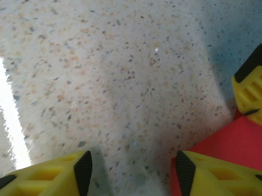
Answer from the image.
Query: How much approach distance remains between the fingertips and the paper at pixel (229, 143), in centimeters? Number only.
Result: 3.5
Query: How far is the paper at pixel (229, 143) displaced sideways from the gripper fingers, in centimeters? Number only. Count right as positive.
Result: +8.0
